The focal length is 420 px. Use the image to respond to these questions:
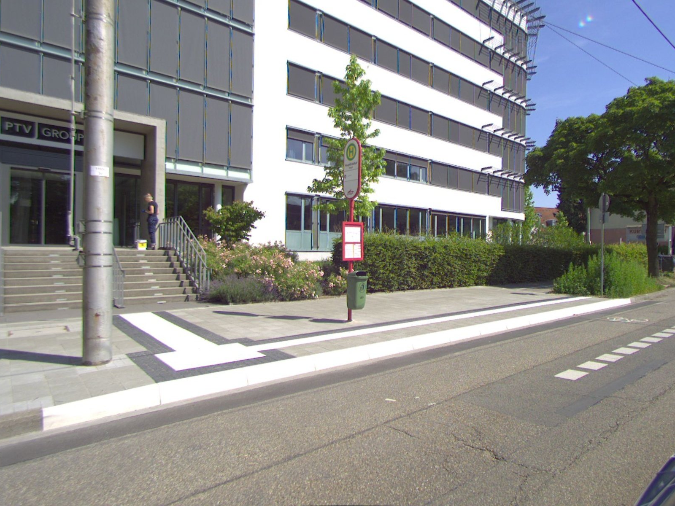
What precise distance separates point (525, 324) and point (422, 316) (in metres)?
2.39

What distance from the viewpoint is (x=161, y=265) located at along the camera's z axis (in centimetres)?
1199

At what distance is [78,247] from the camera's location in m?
11.2

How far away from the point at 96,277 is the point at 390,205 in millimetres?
17309

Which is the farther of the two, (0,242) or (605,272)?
(605,272)

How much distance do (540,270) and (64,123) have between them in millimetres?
19930

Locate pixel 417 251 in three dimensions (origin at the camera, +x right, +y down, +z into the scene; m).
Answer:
(2.80, -0.03, 14.51)

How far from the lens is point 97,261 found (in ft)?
36.2

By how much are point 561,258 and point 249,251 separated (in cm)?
1647

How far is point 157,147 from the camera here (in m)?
16.2

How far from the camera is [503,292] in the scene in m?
14.5

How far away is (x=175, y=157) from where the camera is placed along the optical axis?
16563 mm

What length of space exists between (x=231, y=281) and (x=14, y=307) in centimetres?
436

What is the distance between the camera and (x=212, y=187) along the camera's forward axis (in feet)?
67.5

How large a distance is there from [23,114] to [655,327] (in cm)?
1132

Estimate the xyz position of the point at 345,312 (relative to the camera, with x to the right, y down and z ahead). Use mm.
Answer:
(190, 1270, 9268)

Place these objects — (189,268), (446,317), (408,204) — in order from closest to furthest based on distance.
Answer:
(446,317) → (189,268) → (408,204)

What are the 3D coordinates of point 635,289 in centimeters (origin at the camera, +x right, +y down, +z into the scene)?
(1008, 117, 1393)

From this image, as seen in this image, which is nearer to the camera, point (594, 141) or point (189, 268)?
point (189, 268)

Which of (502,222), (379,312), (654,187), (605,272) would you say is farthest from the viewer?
(502,222)

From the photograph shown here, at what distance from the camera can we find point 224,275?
35.8 feet

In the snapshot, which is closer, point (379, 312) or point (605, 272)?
point (379, 312)

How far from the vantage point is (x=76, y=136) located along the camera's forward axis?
13.8m
